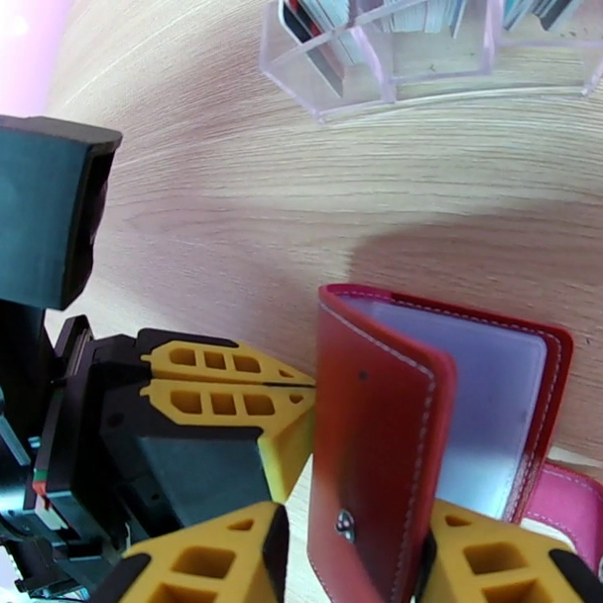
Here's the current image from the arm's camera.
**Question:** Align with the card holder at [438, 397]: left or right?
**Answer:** right

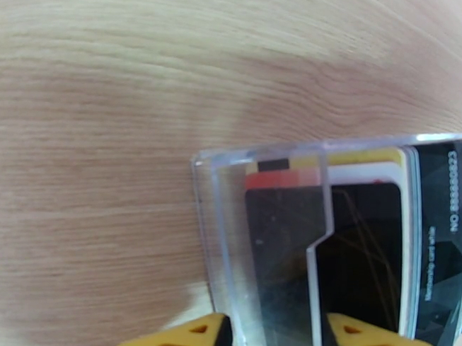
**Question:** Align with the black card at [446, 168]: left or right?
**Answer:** right

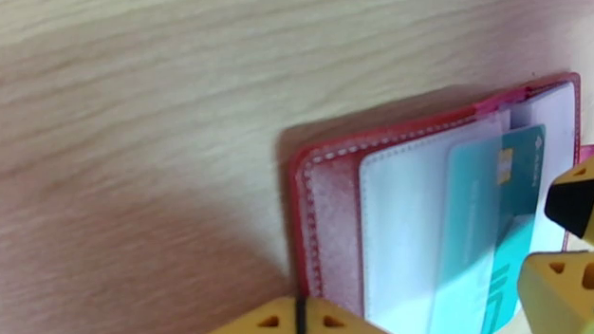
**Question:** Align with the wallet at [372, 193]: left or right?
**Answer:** right

